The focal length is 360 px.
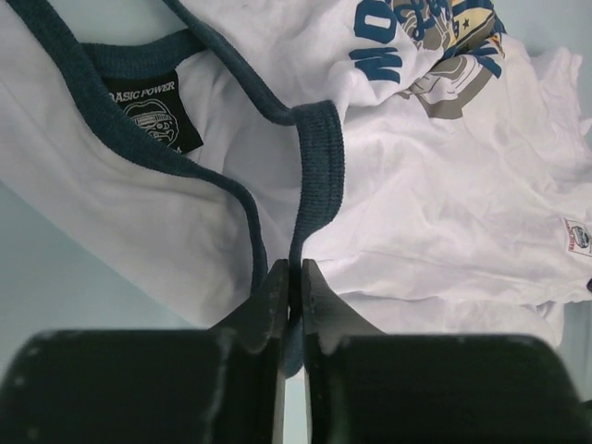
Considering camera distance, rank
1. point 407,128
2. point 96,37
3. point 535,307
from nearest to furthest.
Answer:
1. point 96,37
2. point 407,128
3. point 535,307

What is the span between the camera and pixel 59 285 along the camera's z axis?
5.67 inches

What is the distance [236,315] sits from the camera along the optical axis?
0.09 metres

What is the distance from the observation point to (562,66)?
0.37 m

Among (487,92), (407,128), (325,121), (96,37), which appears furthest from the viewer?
(487,92)

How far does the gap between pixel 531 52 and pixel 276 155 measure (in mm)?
326

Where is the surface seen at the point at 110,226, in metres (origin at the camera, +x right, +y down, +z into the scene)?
(-0.078, 0.000, 0.149)

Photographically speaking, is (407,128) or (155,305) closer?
(155,305)

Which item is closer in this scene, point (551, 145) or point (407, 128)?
point (407, 128)

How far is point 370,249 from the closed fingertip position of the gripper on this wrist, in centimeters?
9.1

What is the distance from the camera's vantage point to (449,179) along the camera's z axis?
0.848 ft

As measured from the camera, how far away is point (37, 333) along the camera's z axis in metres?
0.14

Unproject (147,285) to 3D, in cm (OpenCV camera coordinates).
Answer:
(-6.6, 2.6, 15.7)

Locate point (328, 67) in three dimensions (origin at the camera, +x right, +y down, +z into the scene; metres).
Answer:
(0.015, -0.077, 0.178)

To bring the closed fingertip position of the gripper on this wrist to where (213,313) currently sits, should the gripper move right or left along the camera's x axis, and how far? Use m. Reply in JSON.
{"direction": "left", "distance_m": 0.039}

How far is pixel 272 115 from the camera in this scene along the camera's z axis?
0.510 ft

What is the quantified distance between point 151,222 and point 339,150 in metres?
0.09

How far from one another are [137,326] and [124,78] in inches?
4.15

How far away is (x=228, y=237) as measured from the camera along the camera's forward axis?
174 millimetres

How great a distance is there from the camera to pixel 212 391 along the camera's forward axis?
31mm

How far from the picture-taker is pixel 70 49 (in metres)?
0.14

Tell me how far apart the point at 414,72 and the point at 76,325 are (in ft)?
0.69

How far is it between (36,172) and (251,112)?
0.321 ft

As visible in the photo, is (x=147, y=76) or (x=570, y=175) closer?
(x=147, y=76)

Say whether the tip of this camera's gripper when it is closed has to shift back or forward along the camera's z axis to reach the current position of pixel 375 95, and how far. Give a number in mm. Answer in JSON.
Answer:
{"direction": "forward", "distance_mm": 26}

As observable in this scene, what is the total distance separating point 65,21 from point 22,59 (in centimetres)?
2.4

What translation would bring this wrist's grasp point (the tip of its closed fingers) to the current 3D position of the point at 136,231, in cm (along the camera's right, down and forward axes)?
(-6.8, -1.5, 0.5)
